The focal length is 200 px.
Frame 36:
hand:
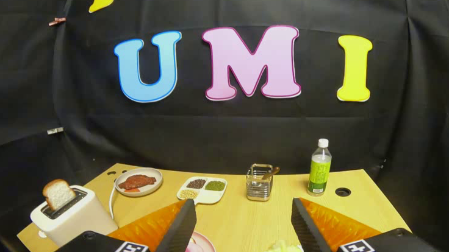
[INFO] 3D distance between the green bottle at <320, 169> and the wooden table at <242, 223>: 11.6 inches
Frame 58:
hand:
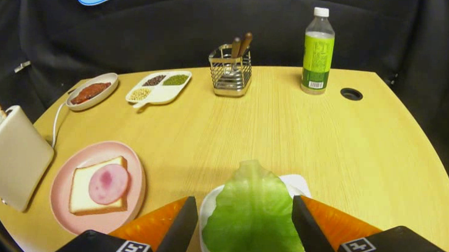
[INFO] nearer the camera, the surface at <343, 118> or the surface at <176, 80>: the surface at <343, 118>
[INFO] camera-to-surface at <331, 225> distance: 3.5 inches
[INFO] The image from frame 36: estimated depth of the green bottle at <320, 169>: 21.5 inches
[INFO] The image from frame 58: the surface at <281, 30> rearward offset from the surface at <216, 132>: 7.1 inches
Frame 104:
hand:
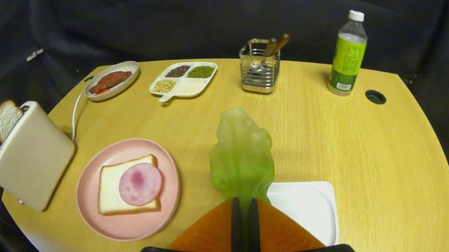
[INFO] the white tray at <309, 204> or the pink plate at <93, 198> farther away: the pink plate
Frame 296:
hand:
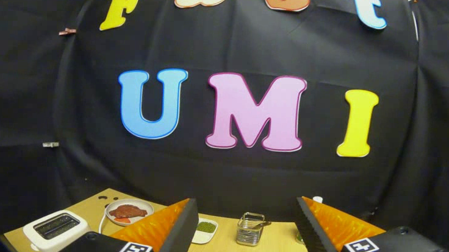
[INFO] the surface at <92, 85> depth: 34.4 inches
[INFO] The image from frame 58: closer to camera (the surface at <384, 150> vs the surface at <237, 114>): the surface at <384, 150>
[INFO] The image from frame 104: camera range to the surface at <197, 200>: 11.1 inches
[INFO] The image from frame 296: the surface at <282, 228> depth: 26.2 inches
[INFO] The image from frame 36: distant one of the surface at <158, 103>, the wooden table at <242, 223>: the surface at <158, 103>
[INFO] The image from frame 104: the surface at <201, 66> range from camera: 22.1 inches
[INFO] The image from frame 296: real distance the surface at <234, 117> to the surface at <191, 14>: 22.4 inches
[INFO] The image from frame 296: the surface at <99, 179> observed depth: 37.2 inches
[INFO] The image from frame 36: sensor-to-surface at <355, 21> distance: 24.1 inches
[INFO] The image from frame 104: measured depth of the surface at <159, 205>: 10.2 inches
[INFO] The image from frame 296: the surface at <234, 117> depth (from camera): 30.0 inches
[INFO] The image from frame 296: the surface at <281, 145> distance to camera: 29.4 inches
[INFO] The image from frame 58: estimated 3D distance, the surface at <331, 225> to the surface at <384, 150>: 10.6 inches
